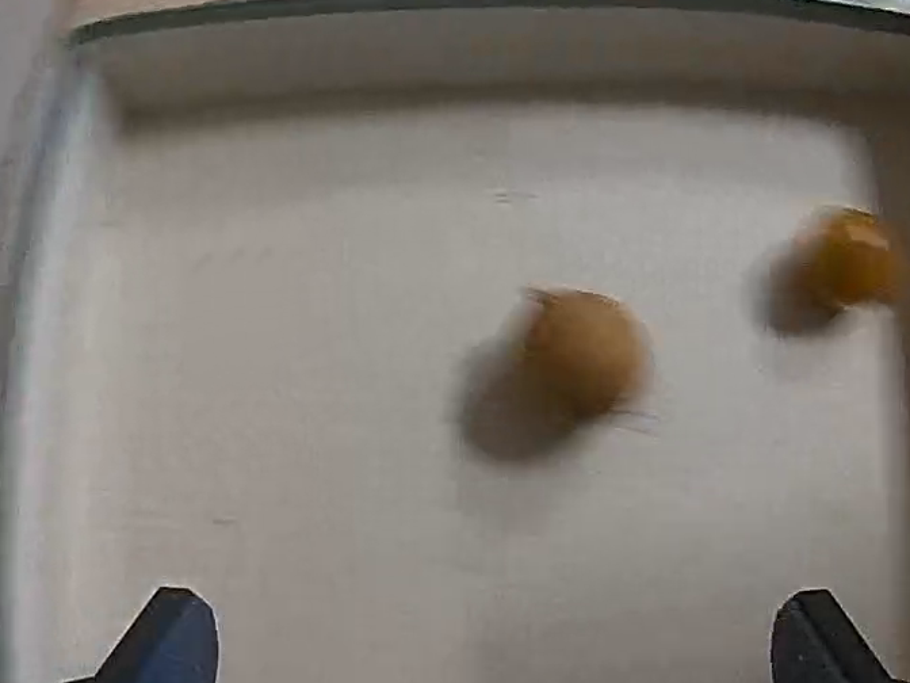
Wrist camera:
The camera sees the brown fruit seen at (587, 350) at a depth of 6.1 inches.
The brown fruit seen at (587, 350) measures 0.9 inches across.
